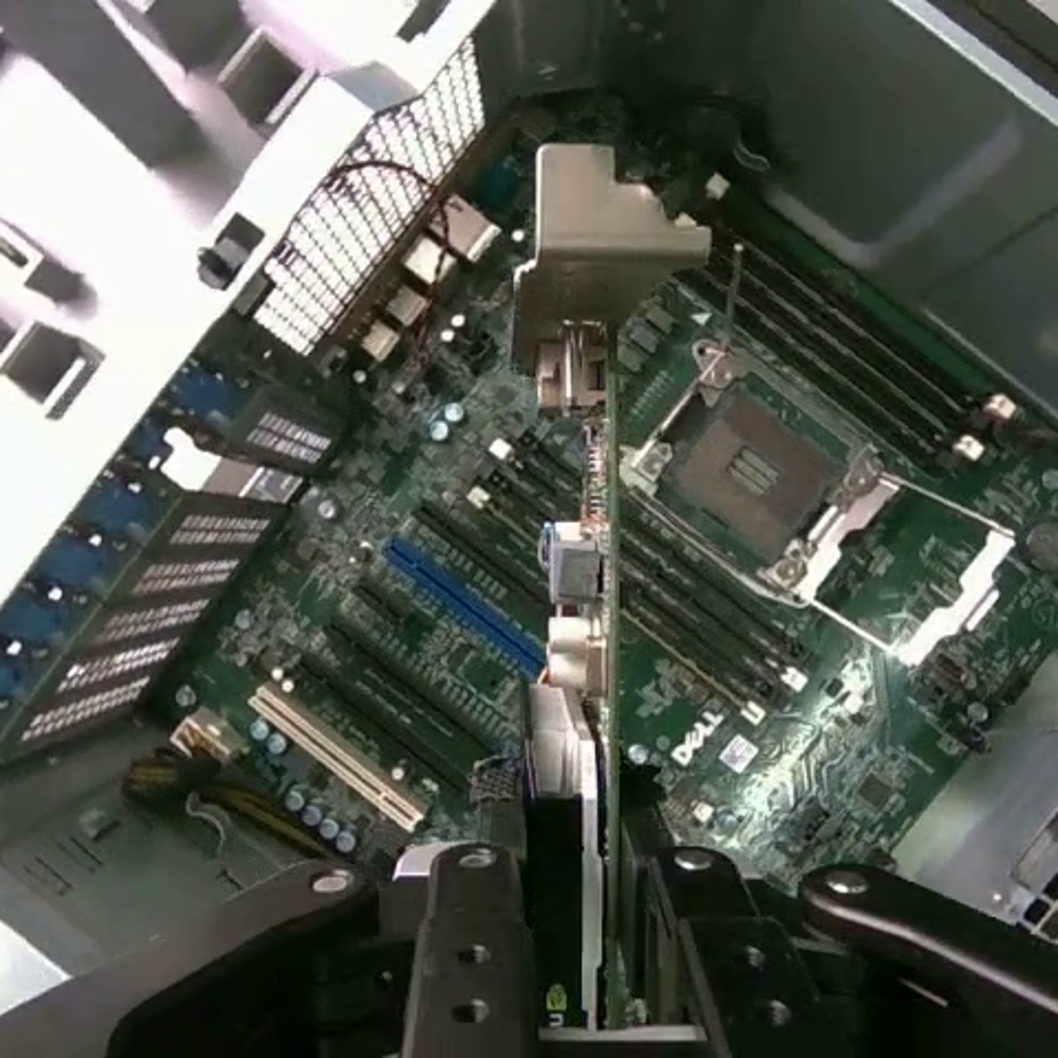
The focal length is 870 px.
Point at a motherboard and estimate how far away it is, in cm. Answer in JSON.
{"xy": [851, 574], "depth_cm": 35.7}
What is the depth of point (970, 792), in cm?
36.8
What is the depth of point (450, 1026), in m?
0.073
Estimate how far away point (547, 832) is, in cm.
13.4
